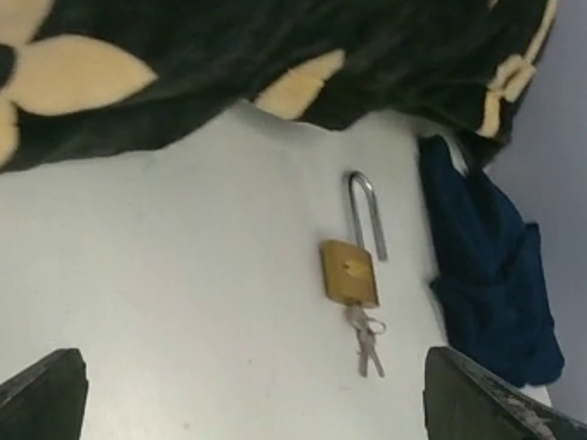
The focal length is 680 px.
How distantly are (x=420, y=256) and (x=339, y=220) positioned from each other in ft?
0.420

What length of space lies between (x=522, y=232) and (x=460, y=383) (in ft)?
2.281

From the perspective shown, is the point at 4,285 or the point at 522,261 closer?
the point at 4,285

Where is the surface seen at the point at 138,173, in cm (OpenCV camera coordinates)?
(-9.3, -2.8, 40.4)

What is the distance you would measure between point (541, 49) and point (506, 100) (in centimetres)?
5.9

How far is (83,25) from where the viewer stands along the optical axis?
301mm

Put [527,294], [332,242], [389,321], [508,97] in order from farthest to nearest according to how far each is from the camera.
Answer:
[508,97] → [527,294] → [389,321] → [332,242]

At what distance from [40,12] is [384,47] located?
23.7 centimetres

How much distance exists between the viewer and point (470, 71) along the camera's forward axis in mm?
589

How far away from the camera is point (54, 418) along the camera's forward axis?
0.120 metres

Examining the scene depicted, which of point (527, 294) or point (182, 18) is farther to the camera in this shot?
point (527, 294)

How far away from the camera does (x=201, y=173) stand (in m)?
0.447

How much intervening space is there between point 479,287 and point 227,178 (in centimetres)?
28.4

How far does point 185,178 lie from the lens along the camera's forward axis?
1.424ft

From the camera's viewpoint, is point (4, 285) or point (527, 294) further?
point (527, 294)

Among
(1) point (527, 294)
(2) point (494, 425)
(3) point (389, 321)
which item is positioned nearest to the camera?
(2) point (494, 425)

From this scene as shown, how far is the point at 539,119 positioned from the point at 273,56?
52.9cm

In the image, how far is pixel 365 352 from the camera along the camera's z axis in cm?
51.7

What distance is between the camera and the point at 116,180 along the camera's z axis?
388mm

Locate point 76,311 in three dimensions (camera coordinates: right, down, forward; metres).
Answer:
(-0.110, 0.047, 0.335)

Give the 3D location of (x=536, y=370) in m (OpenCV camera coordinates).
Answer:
(0.242, 0.150, 0.672)

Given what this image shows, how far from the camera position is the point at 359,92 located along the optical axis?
49.2 centimetres

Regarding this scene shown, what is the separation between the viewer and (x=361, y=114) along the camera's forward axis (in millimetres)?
521
